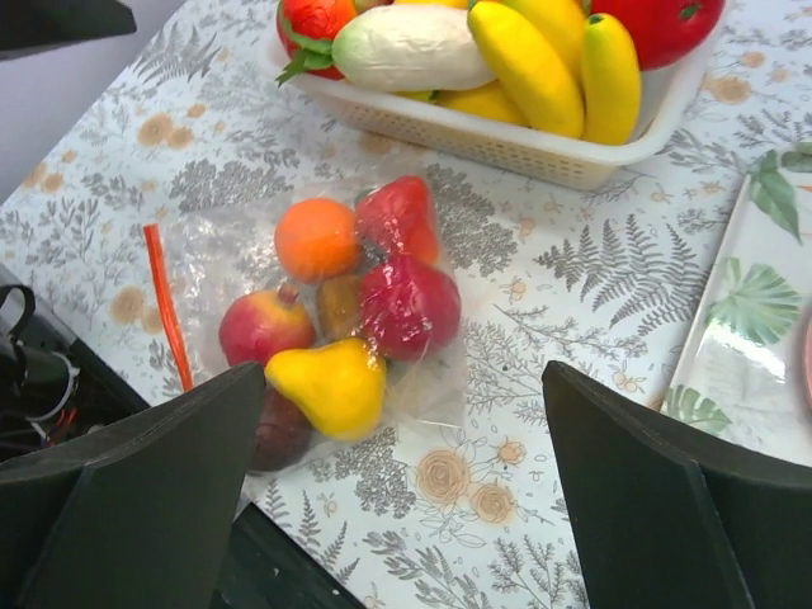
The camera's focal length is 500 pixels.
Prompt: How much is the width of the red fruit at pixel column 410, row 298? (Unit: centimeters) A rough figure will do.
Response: 7

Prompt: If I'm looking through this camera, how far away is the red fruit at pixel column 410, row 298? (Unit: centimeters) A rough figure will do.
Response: 34

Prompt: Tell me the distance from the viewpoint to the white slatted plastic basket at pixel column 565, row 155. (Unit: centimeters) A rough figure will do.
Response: 33

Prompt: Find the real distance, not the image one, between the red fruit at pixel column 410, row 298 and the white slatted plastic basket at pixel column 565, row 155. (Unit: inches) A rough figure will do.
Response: 6

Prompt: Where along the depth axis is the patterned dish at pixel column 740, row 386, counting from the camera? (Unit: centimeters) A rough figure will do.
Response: 35

